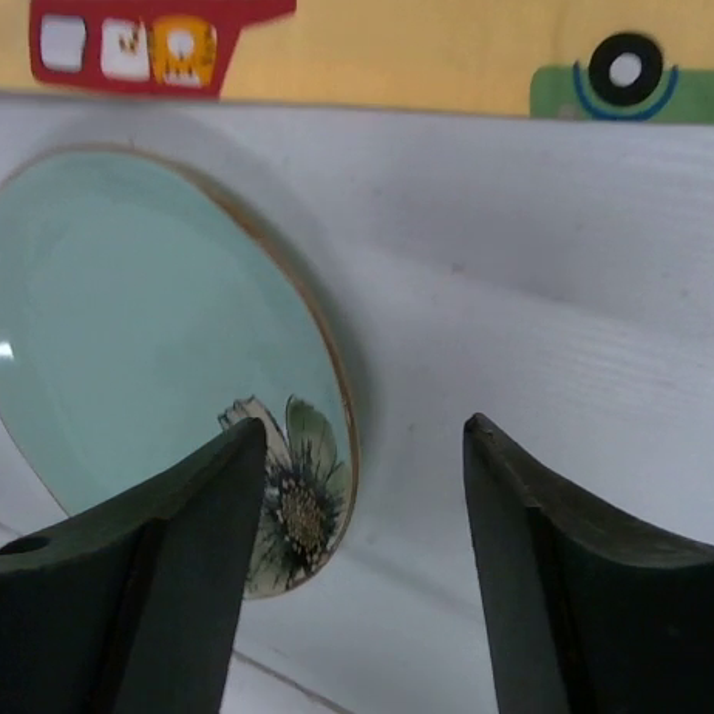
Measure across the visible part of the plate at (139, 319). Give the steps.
Real span ≈ 20.6 cm
Edges: (15, 173), (315, 572)
Apparent span = √((315 - 15)² + (572 - 173)²) = 499 px
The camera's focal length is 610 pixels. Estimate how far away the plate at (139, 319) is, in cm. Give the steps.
Depth = focal length · real span / apparent span = 610 · 20.6 / 499 = 25.2 cm
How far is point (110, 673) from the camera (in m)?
0.067
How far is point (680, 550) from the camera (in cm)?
6.6
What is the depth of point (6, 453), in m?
0.344
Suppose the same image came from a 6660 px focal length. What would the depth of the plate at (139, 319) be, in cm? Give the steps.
Depth = focal length · real span / apparent span = 6660 · 20.6 / 499 = 274.9 cm
